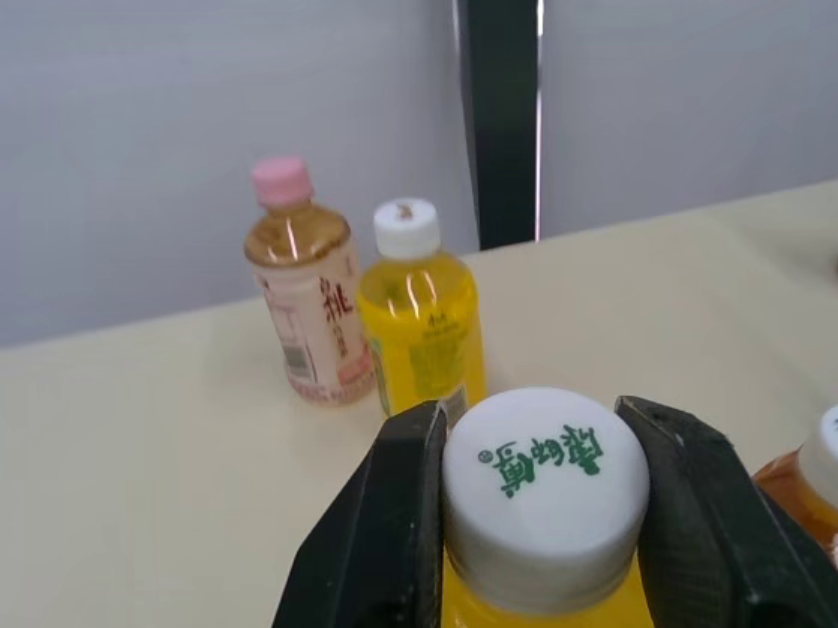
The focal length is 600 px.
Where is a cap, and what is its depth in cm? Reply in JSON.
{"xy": [544, 468], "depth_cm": 8.2}
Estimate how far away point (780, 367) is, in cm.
40.0
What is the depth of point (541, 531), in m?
0.076
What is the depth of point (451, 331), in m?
0.283
